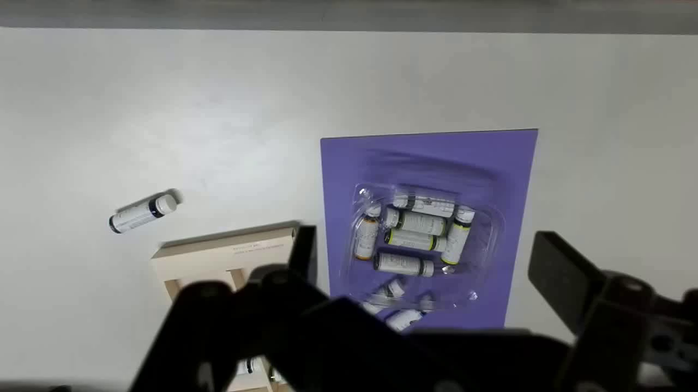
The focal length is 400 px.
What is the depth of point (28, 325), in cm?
55.8
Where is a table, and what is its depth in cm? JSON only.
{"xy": [218, 108], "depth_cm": 44.6}
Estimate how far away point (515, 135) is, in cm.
48.0
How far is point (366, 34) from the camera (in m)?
0.422
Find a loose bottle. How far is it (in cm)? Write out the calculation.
Position in the image: (143, 213)
Opposite edges: (110, 226), (175, 200)
Size in the image = √((175 - 110)² + (226 - 200)²) = 70 px
True size ≈ 8.5 cm
Distance from the camera = focal length × true size / size in the image = 400 × 8.5 / 70 = 48.6 cm
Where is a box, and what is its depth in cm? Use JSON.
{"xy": [218, 258], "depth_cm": 50.1}
